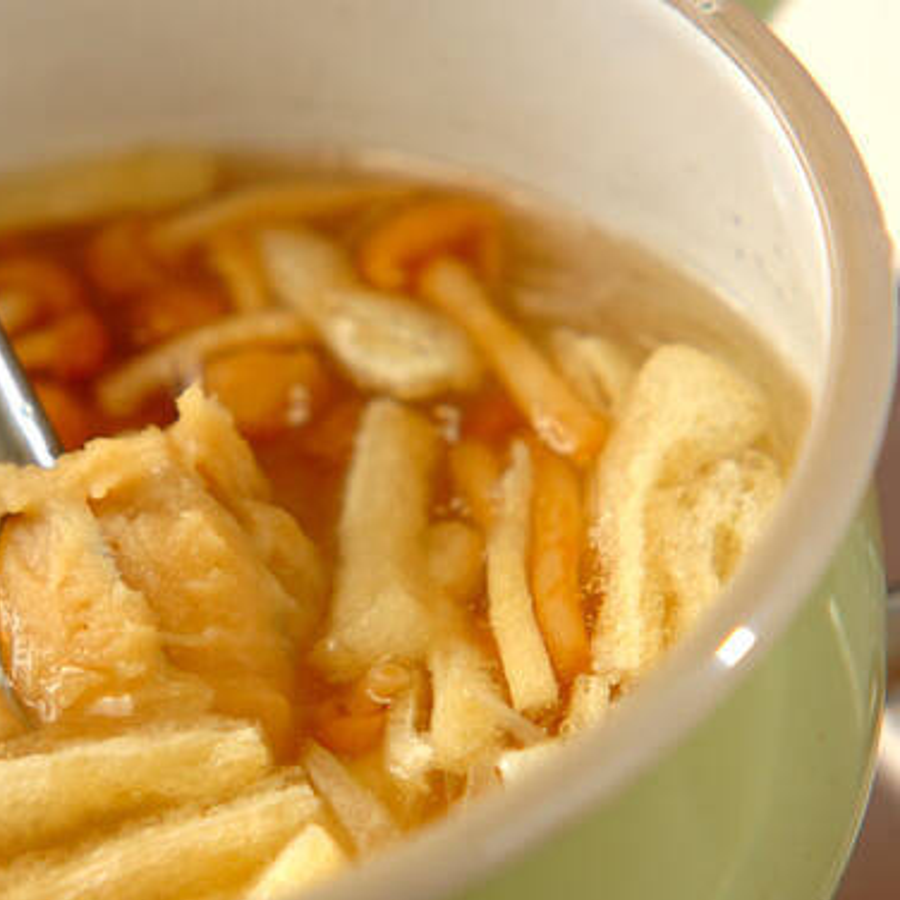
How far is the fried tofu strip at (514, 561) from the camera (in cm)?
108.1
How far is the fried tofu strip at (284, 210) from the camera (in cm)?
115.0
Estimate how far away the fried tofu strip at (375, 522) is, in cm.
110.5
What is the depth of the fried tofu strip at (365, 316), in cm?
111.8
